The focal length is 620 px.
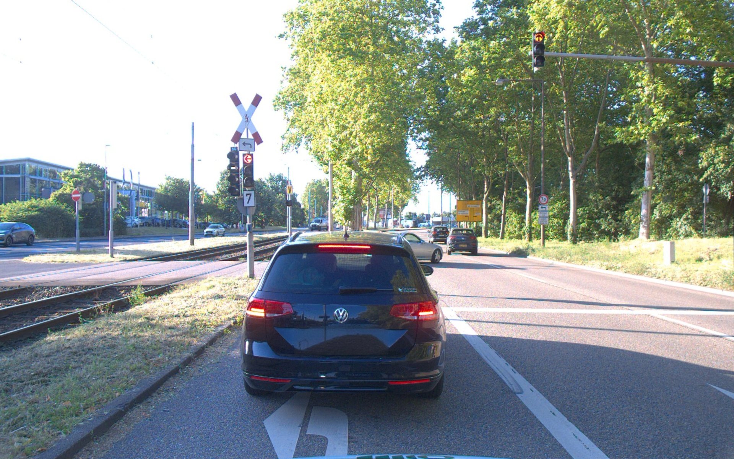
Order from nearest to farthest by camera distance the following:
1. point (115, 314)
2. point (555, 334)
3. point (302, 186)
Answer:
point (555, 334), point (115, 314), point (302, 186)

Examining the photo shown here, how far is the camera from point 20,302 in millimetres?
13164

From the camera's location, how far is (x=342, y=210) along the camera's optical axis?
4091 centimetres

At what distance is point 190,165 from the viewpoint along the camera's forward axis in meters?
42.6

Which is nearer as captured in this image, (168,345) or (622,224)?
(168,345)

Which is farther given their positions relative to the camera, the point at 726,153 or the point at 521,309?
the point at 726,153

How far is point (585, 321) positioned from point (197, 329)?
247 inches

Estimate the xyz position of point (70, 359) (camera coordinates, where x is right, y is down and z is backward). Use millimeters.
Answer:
(-3165, 1329, -6456)

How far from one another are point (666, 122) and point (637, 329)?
24908 millimetres

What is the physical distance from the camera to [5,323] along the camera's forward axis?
10270 millimetres

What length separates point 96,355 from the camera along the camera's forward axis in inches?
262

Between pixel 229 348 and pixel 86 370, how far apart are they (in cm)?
194

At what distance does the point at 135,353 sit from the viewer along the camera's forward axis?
21.8 ft

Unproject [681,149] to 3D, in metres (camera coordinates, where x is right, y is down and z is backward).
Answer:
(18.38, -4.31, -36.74)

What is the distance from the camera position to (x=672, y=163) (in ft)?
116

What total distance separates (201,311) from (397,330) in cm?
584

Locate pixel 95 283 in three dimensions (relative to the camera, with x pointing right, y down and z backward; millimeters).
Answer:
(-7214, 1419, -16042)

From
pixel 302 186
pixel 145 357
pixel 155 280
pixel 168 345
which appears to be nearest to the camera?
pixel 145 357

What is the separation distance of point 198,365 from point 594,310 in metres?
7.89

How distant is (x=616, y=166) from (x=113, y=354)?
52084 millimetres

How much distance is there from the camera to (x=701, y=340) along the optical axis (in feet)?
28.6

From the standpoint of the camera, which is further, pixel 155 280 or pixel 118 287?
pixel 155 280

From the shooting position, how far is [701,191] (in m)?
34.7
